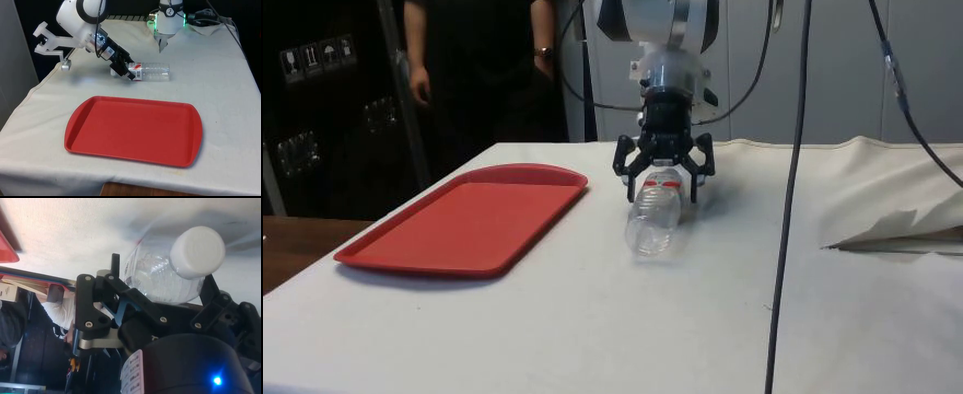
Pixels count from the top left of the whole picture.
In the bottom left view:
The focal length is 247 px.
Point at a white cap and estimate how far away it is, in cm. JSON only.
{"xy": [197, 252], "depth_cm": 16.9}
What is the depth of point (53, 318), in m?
1.912
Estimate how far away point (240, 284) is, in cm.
38.4
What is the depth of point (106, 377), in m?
4.152
